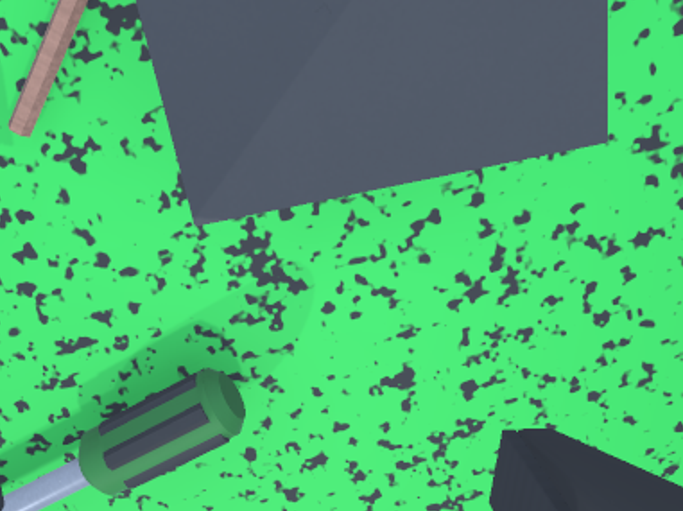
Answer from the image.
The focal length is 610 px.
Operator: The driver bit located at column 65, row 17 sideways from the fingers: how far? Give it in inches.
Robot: 1.5 inches left
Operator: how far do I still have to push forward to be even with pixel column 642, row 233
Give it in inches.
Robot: roughly 2.2 inches
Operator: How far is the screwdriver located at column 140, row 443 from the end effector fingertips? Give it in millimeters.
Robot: roughly 56 millimeters
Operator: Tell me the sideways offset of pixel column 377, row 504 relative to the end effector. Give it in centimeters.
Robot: 3.9 centimeters right
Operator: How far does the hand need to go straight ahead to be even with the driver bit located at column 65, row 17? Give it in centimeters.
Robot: roughly 5.8 centimeters
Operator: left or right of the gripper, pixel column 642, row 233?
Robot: right
